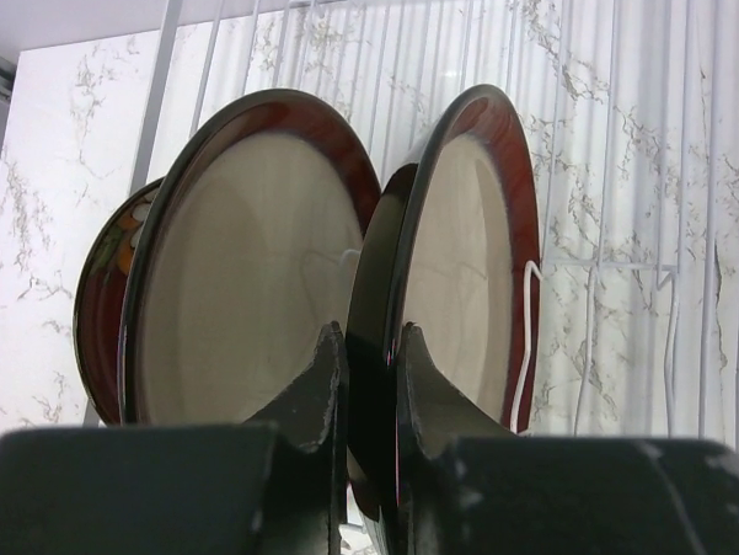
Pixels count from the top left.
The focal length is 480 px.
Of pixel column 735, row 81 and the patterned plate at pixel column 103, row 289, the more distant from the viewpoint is pixel column 735, row 81.
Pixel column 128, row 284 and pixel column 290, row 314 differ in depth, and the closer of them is pixel column 128, row 284.
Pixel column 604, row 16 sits 317 mm from the camera.
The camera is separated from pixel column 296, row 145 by 219 mm.
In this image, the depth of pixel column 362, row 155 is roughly 262 mm.
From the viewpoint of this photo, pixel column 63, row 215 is 427 mm away.
